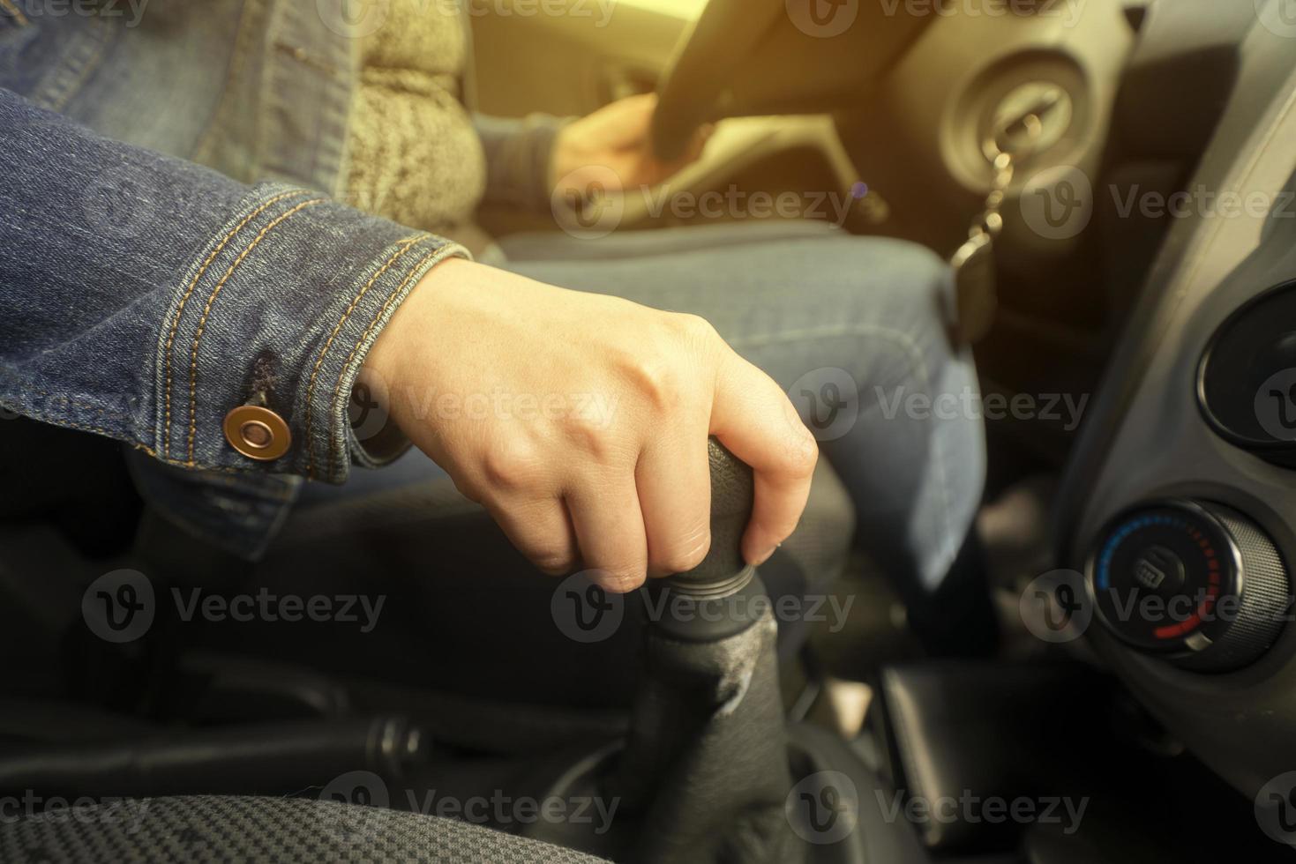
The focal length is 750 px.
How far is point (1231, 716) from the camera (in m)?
0.328
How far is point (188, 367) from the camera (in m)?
0.266
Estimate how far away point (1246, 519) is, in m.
0.330
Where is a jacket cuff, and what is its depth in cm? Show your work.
Pixel: (282, 334)
Edges: (198, 466), (358, 212)
Size in the image = sqrt((358 - 198)^2 + (466 - 212)^2) = 300 px
Real size: about 10.5 cm
Distance = focal length * real size / size in the image = 750 * 10.5 / 300 = 26.2 cm
